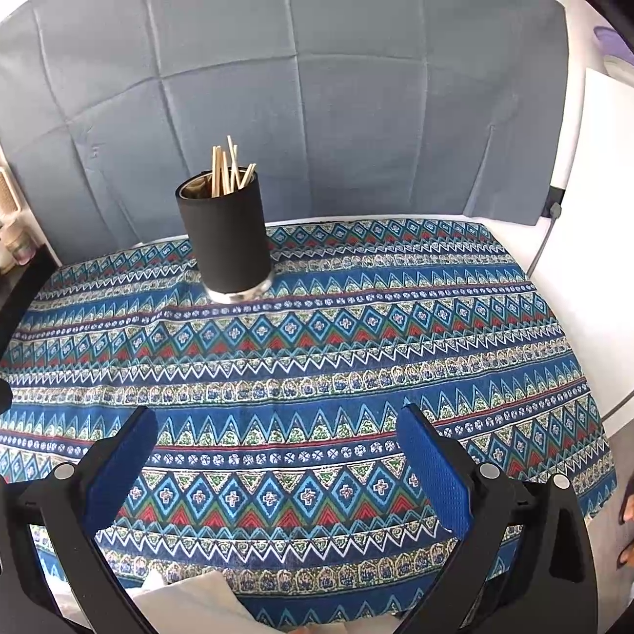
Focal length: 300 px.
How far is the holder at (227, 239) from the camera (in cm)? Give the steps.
Physical size ≈ 10.0 cm
Edge pixels: (190, 242), (265, 230)
Apparent size = √((265 − 190)² + (242 − 230)²) = 76 px
Depth = focal length × physical size ÷ apparent size = 300 × 10.0 ÷ 76 = 39.5 cm
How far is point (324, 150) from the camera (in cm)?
43.7
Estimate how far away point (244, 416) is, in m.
0.32
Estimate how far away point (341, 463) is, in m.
0.28
